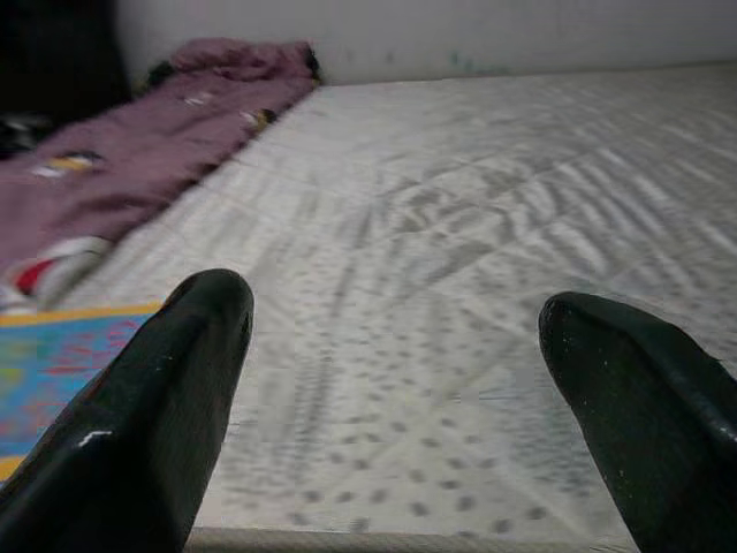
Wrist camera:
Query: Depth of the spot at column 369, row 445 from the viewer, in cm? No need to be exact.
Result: 26 centimeters
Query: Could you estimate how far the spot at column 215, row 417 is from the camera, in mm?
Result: 81 millimeters
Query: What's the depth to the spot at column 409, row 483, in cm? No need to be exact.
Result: 24 centimeters
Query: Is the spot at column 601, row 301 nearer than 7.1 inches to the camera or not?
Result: yep
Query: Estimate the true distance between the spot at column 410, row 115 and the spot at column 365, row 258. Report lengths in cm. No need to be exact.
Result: 59 centimeters
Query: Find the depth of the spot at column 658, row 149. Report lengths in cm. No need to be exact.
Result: 67 centimeters
